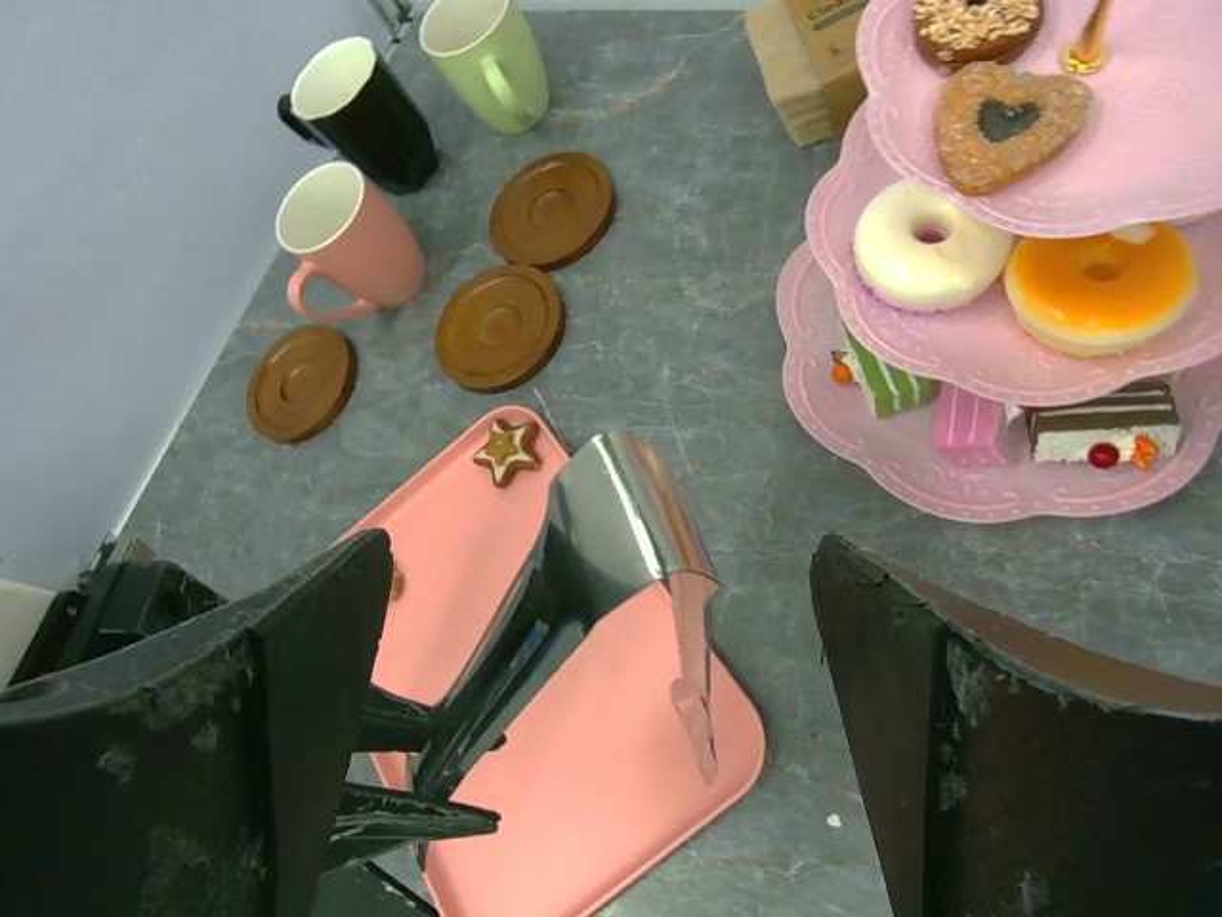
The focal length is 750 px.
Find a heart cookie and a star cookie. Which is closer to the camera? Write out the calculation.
Heart cookie: at (1003, 123), depth ~ 25.9 cm
Star cookie: at (506, 453), depth ~ 53.0 cm
Compare the depths: 25.9 < 53.0
Closer: heart cookie
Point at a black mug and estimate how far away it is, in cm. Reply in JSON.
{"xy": [350, 106], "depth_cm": 58.6}
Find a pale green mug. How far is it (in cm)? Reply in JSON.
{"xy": [482, 46], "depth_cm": 56.8}
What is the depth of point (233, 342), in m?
0.706
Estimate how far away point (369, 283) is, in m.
0.597
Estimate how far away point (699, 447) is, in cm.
49.4
